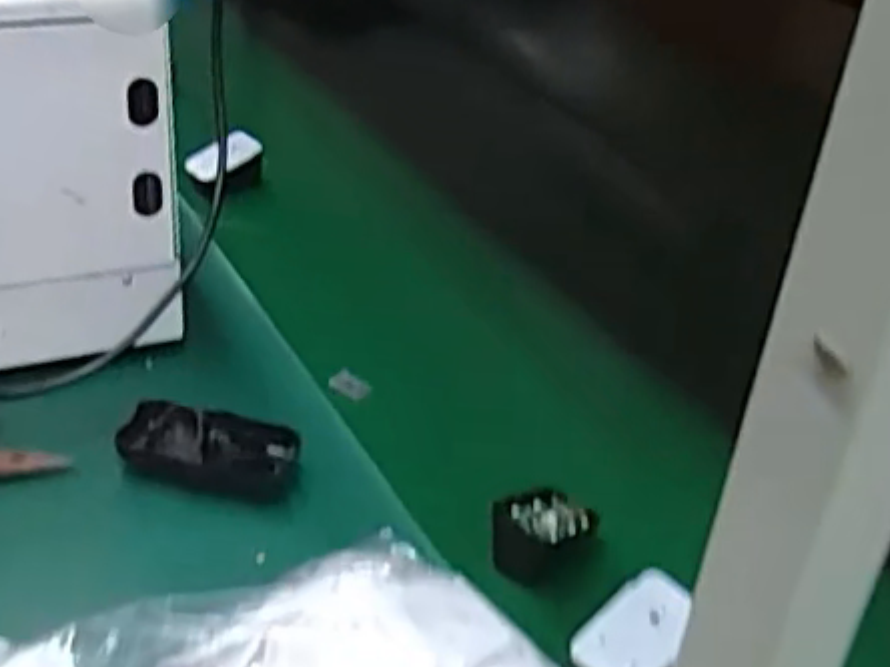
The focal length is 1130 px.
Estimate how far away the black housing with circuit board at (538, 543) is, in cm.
66.8
